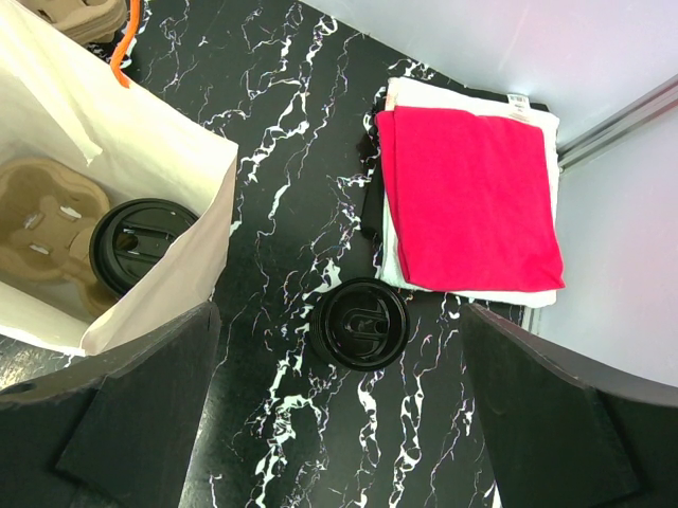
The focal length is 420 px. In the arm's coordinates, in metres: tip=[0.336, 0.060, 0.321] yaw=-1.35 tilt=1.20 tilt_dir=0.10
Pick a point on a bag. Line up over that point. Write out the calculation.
Bag: at (67, 110)
Where the gripper would land: (256, 364)
Error right in the image ≈ -0.142 m
Error up in the image ≈ 0.139 m
Image right, in the arm's axes = (cos(yaw), sin(yaw)) = (cos(-1.35), sin(-1.35)) = (0.219, -0.976)
Image up, in the arm's axes = (-sin(yaw), cos(yaw)) = (0.976, 0.219)
Move = error right · image right + error up · image up = -0.142 · (0.219, -0.976) + 0.139 · (0.976, 0.219) = (0.105, 0.169) m
New position = tip + move = (0.336, 0.060) + (0.105, 0.169) = (0.441, 0.229) m
Length of the move = √(0.105² + 0.169²) = 0.199 m
Already lined up (within 0.02 m)? 0.199 ≥ 0.02, so no
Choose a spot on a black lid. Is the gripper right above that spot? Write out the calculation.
Black lid: at (138, 232)
Where the gripper would land: (256, 364)
Error right in the image ≈ -0.104 m
Error up in the image ≈ 0.088 m
Image right, in the arm's axes = (cos(yaw), sin(yaw)) = (cos(-1.35), sin(-1.35)) = (0.219, -0.976)
Image up, in the arm's axes = (-sin(yaw), cos(yaw)) = (0.976, 0.219)
Move = error right · image right + error up · image up = -0.104 · (0.219, -0.976) + 0.088 · (0.976, 0.219) = (0.063, 0.121) m
New position = tip + move = (0.336, 0.060) + (0.063, 0.121) = (0.399, 0.181) m
Length of the move = √(0.063² + 0.121²) = 0.136 m
Lined up (within 0.02 m)? 0.136 ≥ 0.02, so no
